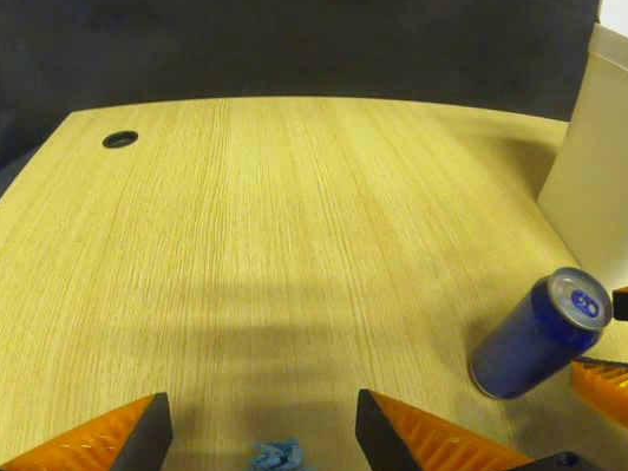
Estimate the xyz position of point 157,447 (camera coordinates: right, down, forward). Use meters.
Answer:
(-0.057, 0.095, 0.116)

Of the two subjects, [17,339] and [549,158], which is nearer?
[17,339]

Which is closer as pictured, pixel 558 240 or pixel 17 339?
pixel 17 339

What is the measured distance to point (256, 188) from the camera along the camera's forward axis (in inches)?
15.41

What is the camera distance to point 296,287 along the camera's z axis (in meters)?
0.29

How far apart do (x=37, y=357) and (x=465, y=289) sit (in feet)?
1.16

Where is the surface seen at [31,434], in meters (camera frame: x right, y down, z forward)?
(-0.182, 0.154, 0.165)

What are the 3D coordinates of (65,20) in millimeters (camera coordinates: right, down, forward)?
(-325, -345, 356)

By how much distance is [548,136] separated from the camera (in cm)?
60.4

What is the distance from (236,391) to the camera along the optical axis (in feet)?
0.73

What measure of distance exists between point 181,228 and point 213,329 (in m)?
0.13

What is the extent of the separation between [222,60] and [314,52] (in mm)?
134

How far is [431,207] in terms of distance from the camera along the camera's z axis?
0.39 m

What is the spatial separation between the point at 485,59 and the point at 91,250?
652 millimetres

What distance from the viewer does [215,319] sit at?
0.864 feet

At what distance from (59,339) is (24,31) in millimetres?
486

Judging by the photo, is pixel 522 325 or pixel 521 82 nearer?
pixel 522 325

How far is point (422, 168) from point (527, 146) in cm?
26.0

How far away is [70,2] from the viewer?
33.8cm

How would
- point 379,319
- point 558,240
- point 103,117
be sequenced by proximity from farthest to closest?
point 103,117, point 558,240, point 379,319

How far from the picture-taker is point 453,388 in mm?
238

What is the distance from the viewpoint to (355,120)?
21.12 inches

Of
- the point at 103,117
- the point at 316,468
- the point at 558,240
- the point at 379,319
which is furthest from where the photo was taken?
the point at 103,117
